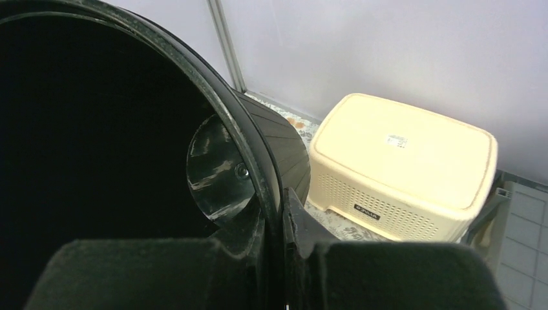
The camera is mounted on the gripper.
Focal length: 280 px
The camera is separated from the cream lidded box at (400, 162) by 54.9 centimetres.
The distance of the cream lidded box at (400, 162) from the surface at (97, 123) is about 51.4 centimetres.
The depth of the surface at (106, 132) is 19.7 centimetres.
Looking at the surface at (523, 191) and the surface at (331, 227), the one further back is the surface at (331, 227).
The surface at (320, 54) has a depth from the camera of 73.3 centimetres.
